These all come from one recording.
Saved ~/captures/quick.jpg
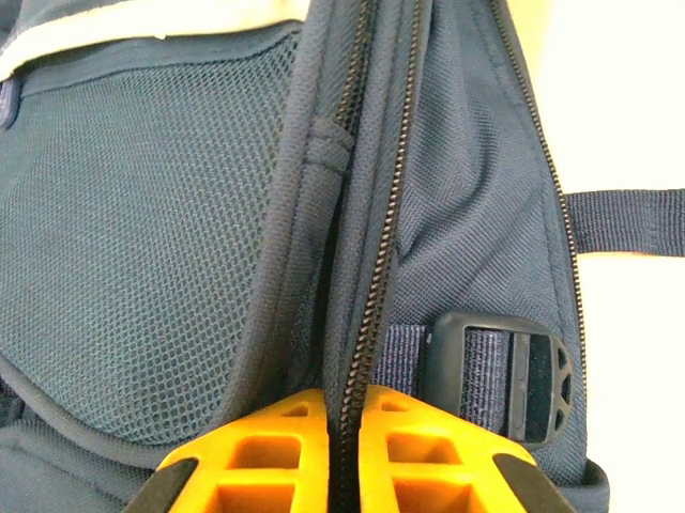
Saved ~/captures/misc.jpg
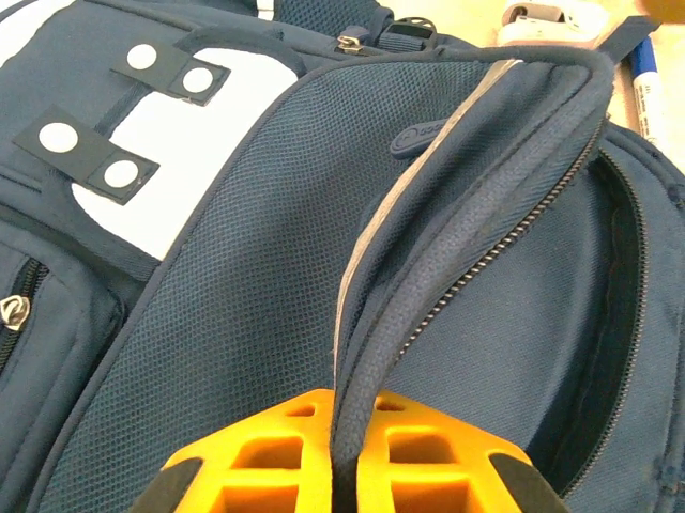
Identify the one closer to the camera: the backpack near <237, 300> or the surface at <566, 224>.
The backpack near <237, 300>

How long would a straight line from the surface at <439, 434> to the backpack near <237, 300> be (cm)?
7.2 cm

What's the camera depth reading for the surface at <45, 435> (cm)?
13.3 cm

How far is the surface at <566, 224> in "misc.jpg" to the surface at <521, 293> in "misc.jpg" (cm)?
3.3 cm

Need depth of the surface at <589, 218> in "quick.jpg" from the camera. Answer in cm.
14.5 cm

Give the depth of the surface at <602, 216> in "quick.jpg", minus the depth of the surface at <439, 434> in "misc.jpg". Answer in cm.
7.3 cm

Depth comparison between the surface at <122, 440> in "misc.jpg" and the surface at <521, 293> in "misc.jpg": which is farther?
The surface at <521, 293> in "misc.jpg"

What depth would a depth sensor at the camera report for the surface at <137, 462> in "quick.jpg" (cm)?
8.7 cm

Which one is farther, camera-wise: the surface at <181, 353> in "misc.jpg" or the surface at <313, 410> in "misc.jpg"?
The surface at <181, 353> in "misc.jpg"

